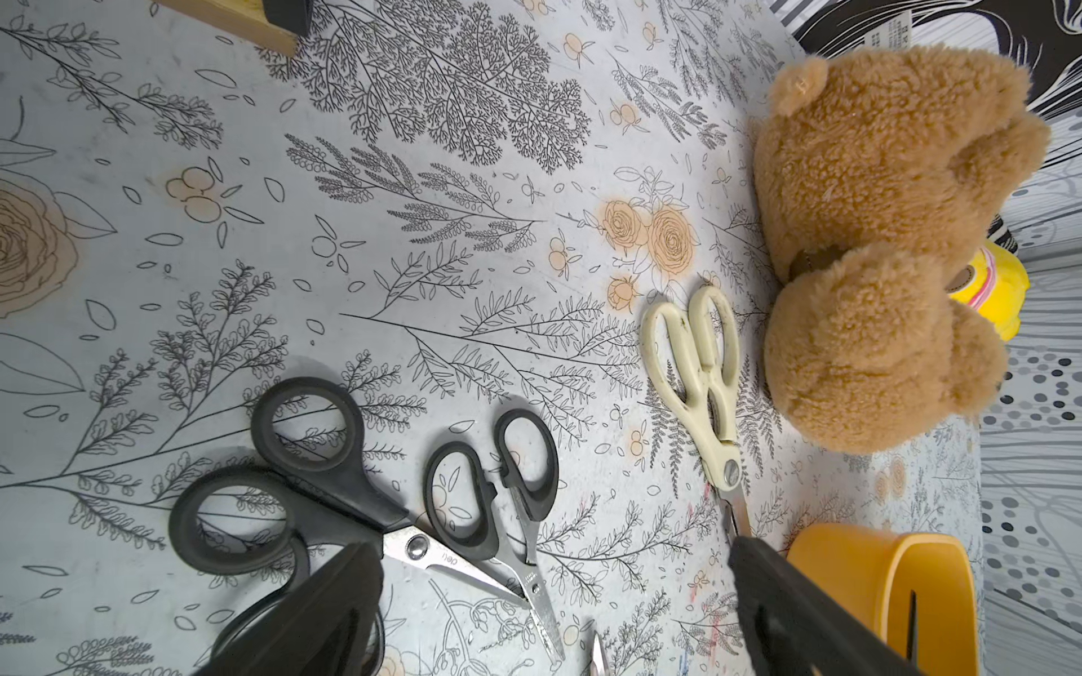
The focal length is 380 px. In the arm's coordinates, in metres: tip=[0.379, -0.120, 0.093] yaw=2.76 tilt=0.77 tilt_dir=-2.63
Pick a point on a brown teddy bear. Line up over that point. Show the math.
Brown teddy bear: pixel (899, 142)
Spot straight below the gripper: (447, 482)
Offset right in the image: about 0.222 m
Offset up in the image: about 0.167 m
Image right, in the arm's axes = (cos(yaw), sin(yaw)) = (cos(2.76), sin(2.76)) = (-0.928, 0.372)
Image up, in the arm's axes = (-sin(yaw), cos(yaw)) = (-0.372, -0.928)
Move = offset right * image right + offset up * image up = 0.222 * (-0.928, 0.372) + 0.167 * (-0.372, -0.928) = (-0.268, -0.072) m
New position = tip + move = (0.379, -0.120) + (-0.268, -0.072) = (0.111, -0.192) m
Length of the move = sqrt((-0.268)^2 + (-0.072)^2) = 0.278 m
Lined up to begin with (within 0.02 m)? 0.278 >= 0.02, so no
